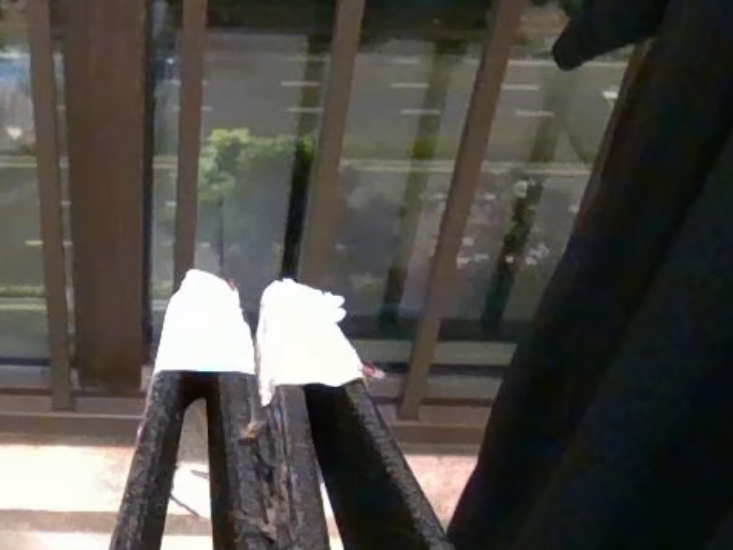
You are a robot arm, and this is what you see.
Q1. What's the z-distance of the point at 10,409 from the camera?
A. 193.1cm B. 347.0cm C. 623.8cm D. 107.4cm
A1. D. 107.4cm

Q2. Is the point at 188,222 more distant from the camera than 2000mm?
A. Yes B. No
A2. B. No

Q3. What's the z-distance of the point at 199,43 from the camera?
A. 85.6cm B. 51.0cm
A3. A. 85.6cm

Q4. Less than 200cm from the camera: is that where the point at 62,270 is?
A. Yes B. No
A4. A. Yes

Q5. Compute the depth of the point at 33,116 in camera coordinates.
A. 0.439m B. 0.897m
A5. B. 0.897m

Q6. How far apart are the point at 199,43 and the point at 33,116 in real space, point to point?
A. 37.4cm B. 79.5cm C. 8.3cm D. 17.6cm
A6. D. 17.6cm

